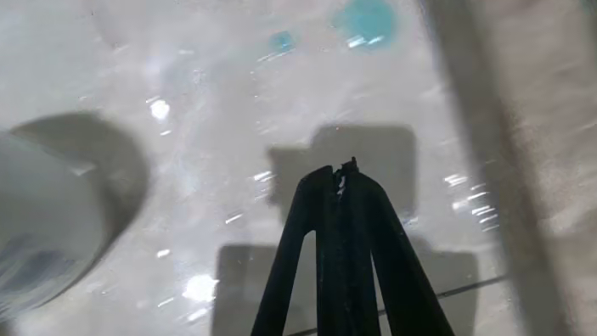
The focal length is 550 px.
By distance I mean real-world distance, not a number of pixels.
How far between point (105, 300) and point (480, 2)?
207 mm

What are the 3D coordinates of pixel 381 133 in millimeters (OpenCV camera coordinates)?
(40, -16, 266)

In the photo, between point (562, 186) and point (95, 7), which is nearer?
point (562, 186)

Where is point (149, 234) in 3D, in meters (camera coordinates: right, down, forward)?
(-0.070, 0.031, 0.252)

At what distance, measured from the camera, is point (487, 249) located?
26.2 centimetres

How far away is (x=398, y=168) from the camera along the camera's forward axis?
0.866 feet

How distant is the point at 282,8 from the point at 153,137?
8.8cm

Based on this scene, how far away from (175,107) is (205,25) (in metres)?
0.043

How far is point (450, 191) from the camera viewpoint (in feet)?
0.867

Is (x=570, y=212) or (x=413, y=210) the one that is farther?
(x=413, y=210)

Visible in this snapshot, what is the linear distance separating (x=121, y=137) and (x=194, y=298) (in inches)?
3.26

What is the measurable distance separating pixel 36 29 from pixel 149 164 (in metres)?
0.084

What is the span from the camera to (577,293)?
0.705ft

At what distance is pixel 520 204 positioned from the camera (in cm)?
23.3

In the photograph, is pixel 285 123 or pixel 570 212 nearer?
pixel 570 212

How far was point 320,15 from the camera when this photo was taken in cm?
27.3

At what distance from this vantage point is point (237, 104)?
0.263 metres

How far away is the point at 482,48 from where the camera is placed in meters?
0.231

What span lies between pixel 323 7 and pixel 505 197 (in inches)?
4.89

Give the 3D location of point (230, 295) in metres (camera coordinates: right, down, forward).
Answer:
(-0.032, 0.059, 0.250)

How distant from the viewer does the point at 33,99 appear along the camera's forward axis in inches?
10.13
